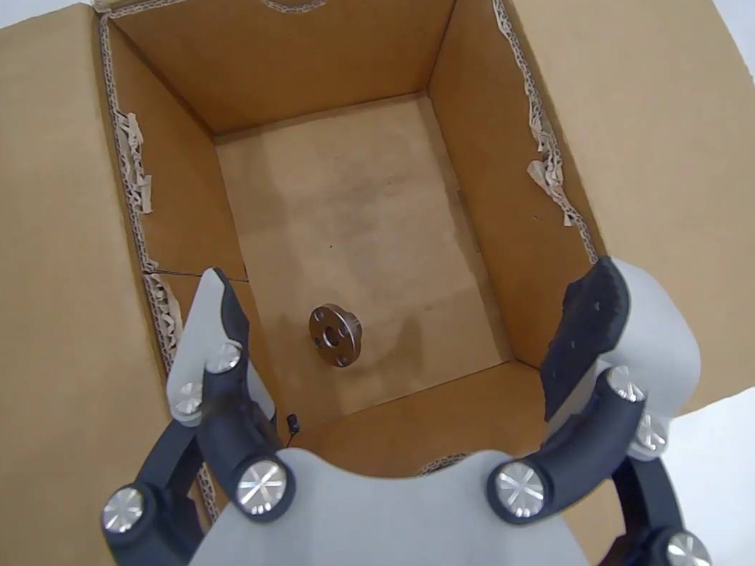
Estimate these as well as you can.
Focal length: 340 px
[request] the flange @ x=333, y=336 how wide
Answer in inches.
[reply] 1.7 in
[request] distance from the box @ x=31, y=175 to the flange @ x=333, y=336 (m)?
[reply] 0.216 m
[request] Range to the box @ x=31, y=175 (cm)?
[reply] 15.5 cm
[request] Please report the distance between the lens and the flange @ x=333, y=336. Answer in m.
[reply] 0.297 m
